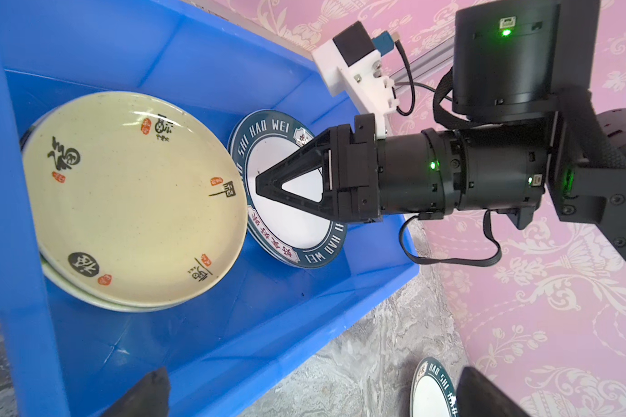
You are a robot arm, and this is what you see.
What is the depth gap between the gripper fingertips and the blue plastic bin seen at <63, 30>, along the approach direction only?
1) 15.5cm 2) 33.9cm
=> 1) 15.5cm
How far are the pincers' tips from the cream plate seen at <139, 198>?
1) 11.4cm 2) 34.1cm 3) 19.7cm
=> 3) 19.7cm
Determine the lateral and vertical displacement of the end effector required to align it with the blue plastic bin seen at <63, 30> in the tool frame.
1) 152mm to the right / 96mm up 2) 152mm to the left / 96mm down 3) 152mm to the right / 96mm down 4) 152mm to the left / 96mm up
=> 4) 152mm to the left / 96mm up
